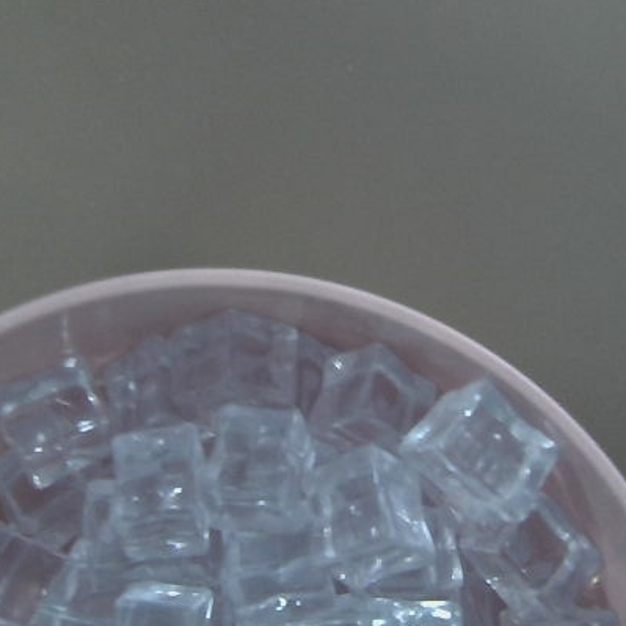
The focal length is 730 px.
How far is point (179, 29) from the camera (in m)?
0.25
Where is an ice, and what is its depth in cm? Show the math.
Pixel: (474, 447)
Edge pixels: (433, 408), (533, 503)
Size in the image = sqrt((533 - 433)**2 + (503 - 408)**2) = 138 px
True size ~ 2.9 cm
Depth = focal length * true size / size in the image = 730 * 2.9 / 138 = 15.3 cm
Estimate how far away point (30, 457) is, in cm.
17.2
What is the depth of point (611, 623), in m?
0.17
